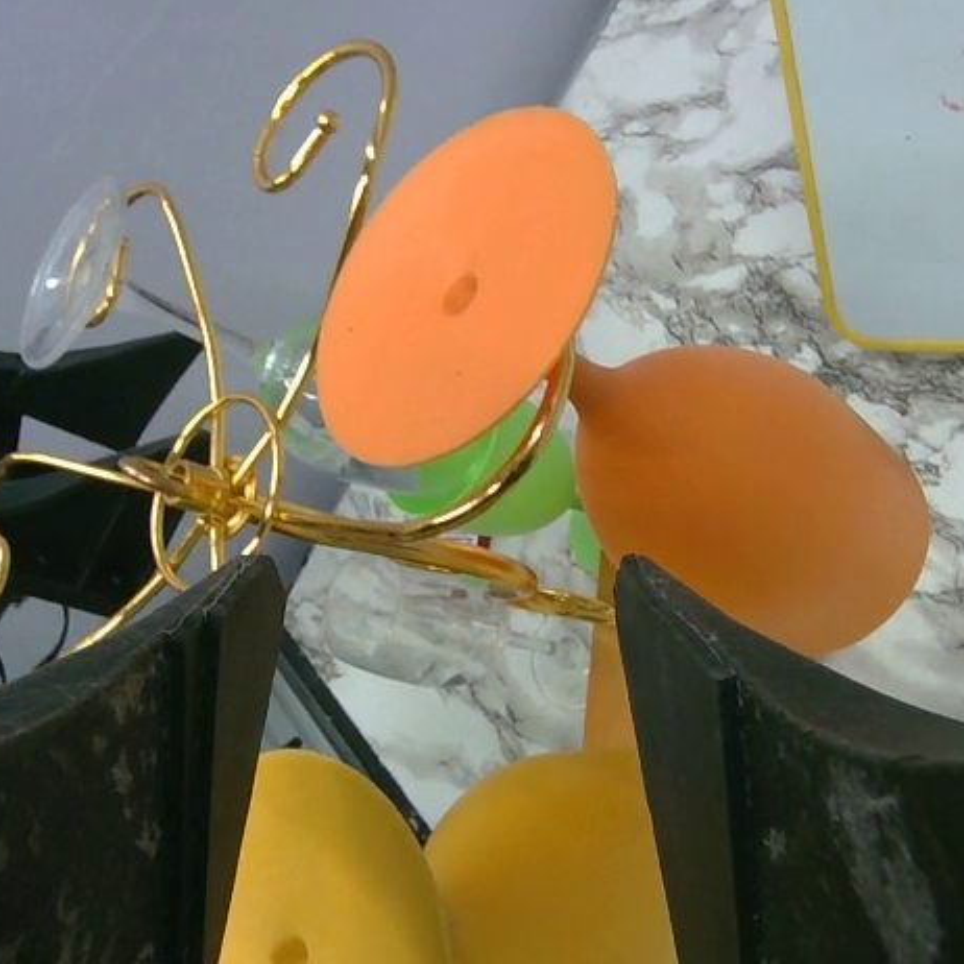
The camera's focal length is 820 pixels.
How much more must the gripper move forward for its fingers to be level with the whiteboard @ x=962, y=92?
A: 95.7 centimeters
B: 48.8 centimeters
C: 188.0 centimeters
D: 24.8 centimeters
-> D
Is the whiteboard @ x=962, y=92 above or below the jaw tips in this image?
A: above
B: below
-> A
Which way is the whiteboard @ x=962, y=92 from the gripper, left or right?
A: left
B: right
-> B
